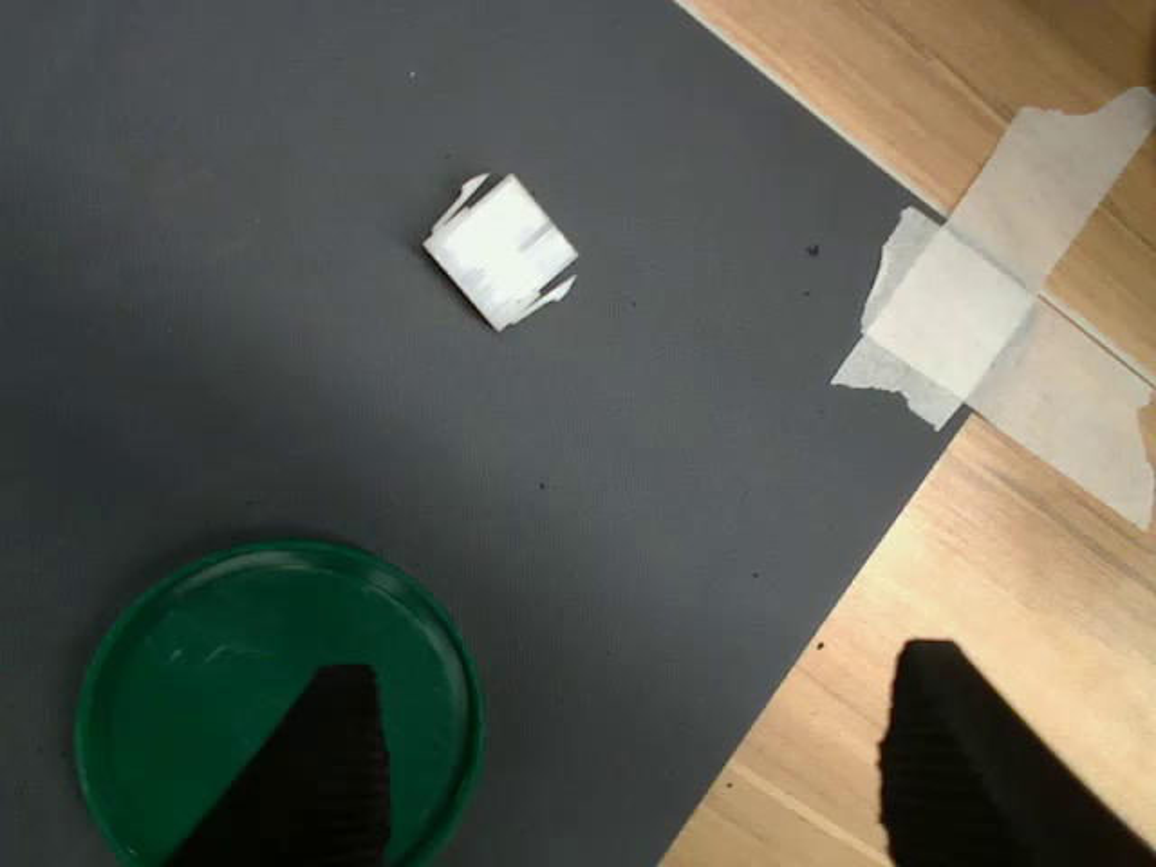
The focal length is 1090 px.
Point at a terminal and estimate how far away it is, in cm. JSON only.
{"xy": [499, 250], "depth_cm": 24.1}
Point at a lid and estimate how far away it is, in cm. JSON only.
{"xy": [217, 671], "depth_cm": 24.8}
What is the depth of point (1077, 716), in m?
0.275
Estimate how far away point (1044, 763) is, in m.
0.096
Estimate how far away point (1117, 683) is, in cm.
27.5
